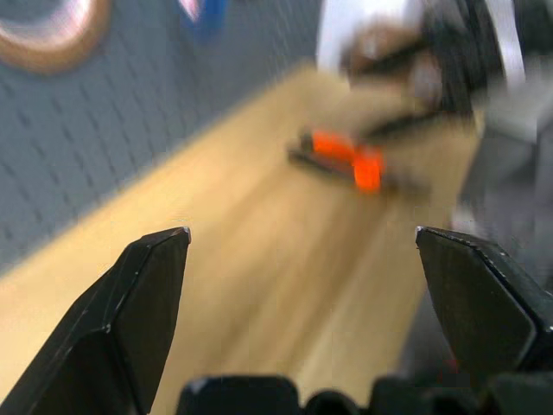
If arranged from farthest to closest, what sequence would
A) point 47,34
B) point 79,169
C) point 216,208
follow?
point 216,208 → point 79,169 → point 47,34

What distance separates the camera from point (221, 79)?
0.378 metres

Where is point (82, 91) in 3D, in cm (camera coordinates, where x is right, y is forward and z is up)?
(-14.3, 24.7, 8.7)

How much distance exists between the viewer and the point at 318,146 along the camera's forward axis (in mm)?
386

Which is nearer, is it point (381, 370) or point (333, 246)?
point (381, 370)

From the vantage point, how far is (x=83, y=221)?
0.299 m

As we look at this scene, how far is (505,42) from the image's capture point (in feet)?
0.714

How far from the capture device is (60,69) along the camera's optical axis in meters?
0.227

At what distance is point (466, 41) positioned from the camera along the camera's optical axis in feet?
0.729

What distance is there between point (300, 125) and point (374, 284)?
8.75 inches

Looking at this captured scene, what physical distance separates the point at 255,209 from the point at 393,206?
0.134 m

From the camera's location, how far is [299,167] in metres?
0.365

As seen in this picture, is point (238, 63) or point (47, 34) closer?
point (47, 34)

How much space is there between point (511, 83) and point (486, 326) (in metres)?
0.216

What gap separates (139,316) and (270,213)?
25.3 cm

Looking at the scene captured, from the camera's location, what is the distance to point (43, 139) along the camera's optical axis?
0.785 feet

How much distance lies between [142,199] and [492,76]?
299 millimetres

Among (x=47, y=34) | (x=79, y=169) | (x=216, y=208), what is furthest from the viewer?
(x=216, y=208)

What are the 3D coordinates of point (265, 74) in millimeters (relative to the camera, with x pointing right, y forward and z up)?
(-15, 451, 179)

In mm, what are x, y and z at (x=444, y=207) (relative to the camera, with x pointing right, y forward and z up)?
(164, 330, 2)

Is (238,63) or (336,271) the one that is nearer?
(336,271)

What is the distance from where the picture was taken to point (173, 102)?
12.95 inches

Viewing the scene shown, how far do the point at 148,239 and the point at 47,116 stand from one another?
20.9 cm
